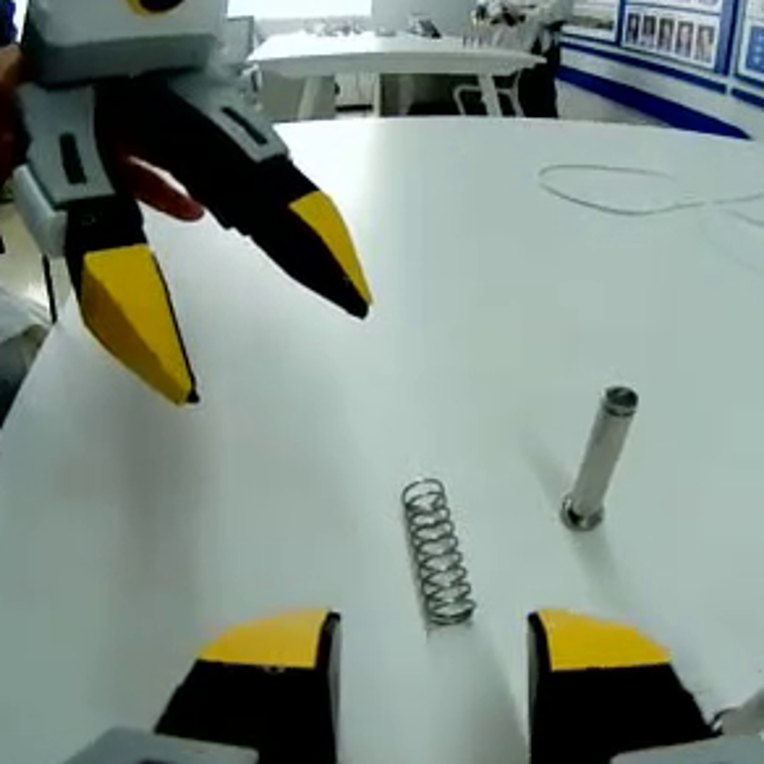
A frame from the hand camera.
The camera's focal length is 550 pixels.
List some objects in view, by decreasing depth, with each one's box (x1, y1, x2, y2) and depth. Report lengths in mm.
1. white table: [249, 31, 542, 120]; 1845 mm
2. metal rod: [560, 387, 638, 531]; 185 mm
3. metal spring: [400, 479, 476, 625]; 166 mm

